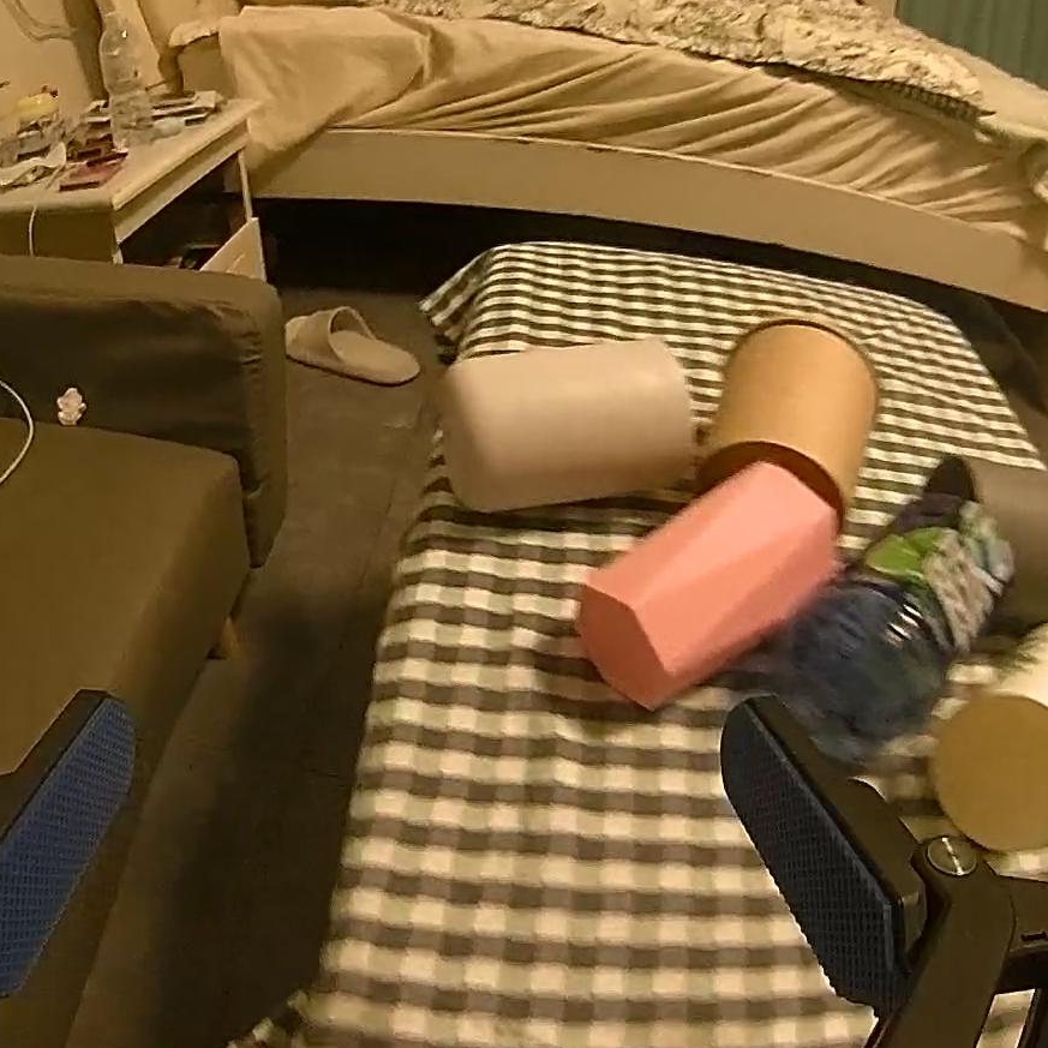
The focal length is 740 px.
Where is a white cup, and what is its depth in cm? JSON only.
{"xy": [566, 423], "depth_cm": 30.0}
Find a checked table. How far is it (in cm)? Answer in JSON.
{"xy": [572, 897], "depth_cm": 21.2}
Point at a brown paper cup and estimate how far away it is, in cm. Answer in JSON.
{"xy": [794, 405], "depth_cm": 28.4}
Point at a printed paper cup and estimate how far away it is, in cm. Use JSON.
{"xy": [1022, 741], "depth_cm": 18.5}
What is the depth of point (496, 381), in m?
0.305
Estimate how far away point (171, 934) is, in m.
0.615
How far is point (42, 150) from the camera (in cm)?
86.7
